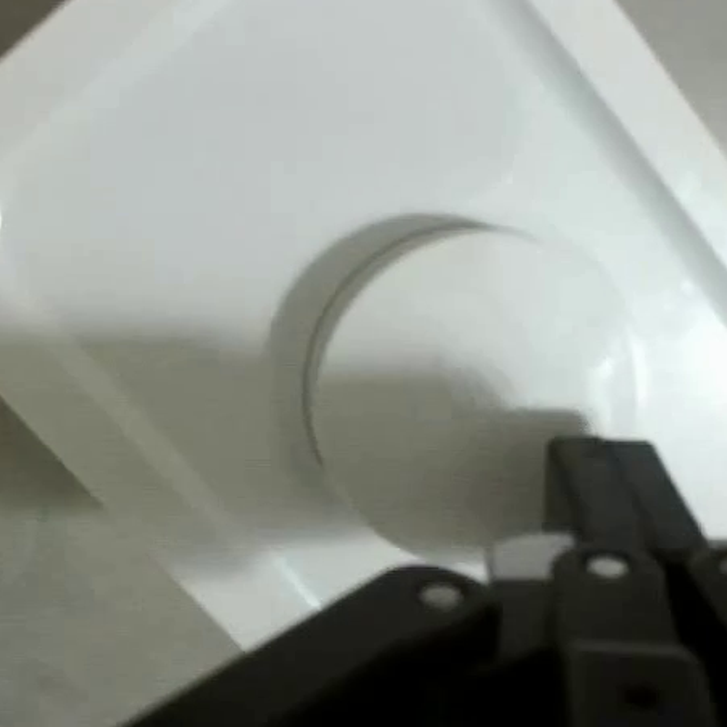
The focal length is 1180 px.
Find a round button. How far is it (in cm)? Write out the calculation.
Pixel: (474, 350)
Endpoints: (345, 499), (591, 262)
Span in the image = √((591 − 345)² + (499 − 262)²) = 342 px
True span ≈ 5.0 cm
Depth = focal length × true span ÷ span in the image = 1180 × 5.0 ÷ 342 = 17.3 cm
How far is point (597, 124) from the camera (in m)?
0.176
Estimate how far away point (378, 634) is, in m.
0.113
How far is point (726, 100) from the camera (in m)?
0.345
